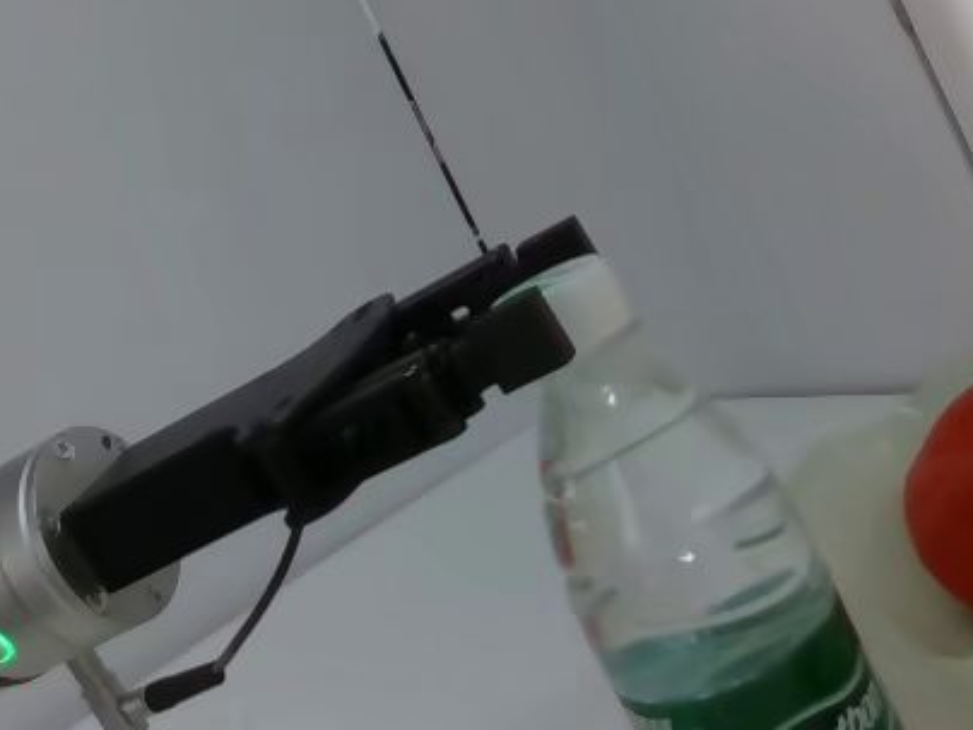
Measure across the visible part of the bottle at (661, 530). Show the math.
True size ≈ 5.7 cm
Edge pixels: (565, 579), (774, 475)
Apparent size = √((774 − 565)² + (579 − 475)²) = 233 px
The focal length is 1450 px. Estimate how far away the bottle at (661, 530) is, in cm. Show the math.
Depth = focal length × true size ÷ apparent size = 1450 × 5.7 ÷ 233 = 35.5 cm
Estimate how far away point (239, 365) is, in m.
0.92
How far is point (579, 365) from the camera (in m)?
0.35
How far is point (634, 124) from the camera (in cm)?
81.4
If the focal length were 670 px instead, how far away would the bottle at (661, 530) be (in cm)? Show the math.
Depth = focal length × true size ÷ apparent size = 670 × 5.7 ÷ 233 = 16.4 cm
